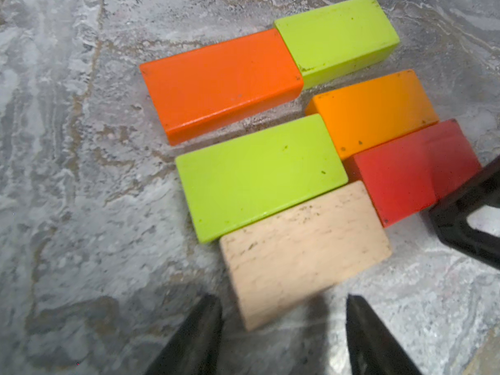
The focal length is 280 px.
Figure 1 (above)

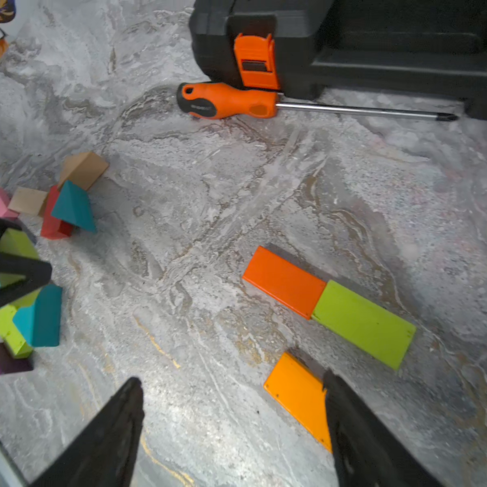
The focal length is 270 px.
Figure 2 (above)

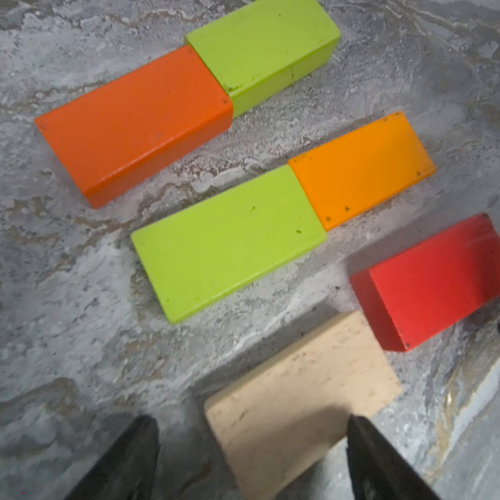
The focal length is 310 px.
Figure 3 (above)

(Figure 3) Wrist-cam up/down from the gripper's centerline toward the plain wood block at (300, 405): up
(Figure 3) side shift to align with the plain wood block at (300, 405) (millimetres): right by 14
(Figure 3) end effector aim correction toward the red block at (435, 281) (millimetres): right by 63 and up by 34
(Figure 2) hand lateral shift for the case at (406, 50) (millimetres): right by 133
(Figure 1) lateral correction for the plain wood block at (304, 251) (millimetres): right by 7
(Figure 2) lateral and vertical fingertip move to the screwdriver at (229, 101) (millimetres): left by 9 and up by 80
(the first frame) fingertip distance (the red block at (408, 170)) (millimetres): 67
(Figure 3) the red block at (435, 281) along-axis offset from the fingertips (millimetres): 30
